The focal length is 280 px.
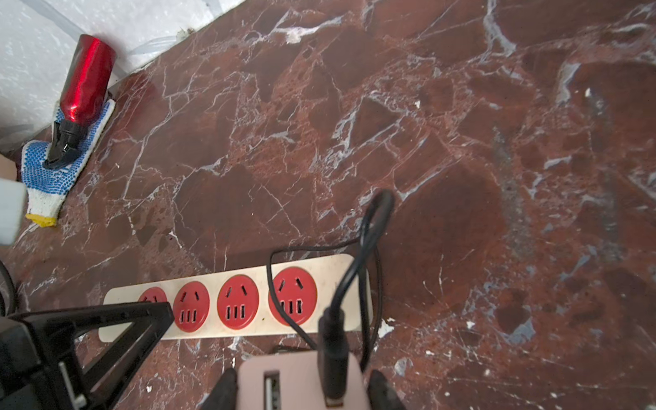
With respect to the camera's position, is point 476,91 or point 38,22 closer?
point 476,91

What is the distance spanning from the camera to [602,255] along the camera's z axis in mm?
173

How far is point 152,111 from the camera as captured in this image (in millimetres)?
368

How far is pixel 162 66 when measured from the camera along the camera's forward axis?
0.396 metres

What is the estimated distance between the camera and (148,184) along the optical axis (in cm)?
32.3

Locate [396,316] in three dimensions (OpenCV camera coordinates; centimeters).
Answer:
(4.6, 7.1, 19.3)

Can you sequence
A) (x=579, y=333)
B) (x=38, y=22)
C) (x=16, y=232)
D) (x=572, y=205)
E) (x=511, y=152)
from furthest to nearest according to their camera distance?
(x=38, y=22) > (x=511, y=152) > (x=572, y=205) > (x=579, y=333) > (x=16, y=232)

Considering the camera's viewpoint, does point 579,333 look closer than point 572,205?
Yes

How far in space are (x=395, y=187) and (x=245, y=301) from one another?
0.138 metres

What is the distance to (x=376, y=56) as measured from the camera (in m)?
0.273

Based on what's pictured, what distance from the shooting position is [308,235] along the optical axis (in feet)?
0.767

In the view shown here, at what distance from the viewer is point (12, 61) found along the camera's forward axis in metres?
0.410

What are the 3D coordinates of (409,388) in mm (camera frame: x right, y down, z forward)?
(51, 108, 176)

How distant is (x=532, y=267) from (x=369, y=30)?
0.234 metres

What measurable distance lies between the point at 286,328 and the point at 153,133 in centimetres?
30.9

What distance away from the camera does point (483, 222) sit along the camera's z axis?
197 mm

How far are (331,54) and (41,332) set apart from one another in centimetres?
29.7

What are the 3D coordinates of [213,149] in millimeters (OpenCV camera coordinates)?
(-128, -57, 305)

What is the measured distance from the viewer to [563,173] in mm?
193

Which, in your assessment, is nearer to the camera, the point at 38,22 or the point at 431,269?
the point at 431,269

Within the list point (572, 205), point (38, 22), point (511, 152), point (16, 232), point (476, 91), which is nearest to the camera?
point (16, 232)

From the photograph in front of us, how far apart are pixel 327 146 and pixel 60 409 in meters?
0.234

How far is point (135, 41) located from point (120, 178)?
0.725 feet
